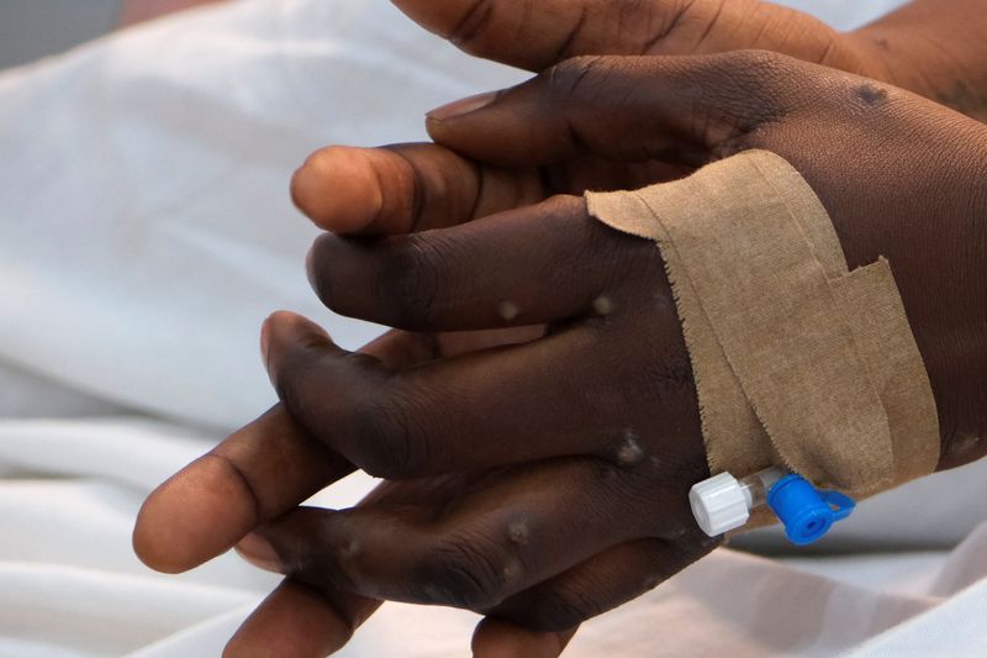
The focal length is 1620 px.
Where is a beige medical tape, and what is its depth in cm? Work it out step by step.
Position in the image: (786, 329)
Edge pixels: (680, 180), (895, 484)
Span in pixels = √((895 − 680)² + (484 − 180)²) = 372 px
True span ≈ 7.4 cm
Distance = focal length × true span / span in pixels = 1620 × 7.4 / 372 = 32.2 cm
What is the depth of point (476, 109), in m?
0.364
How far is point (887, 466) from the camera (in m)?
0.328
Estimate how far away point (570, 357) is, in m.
0.325
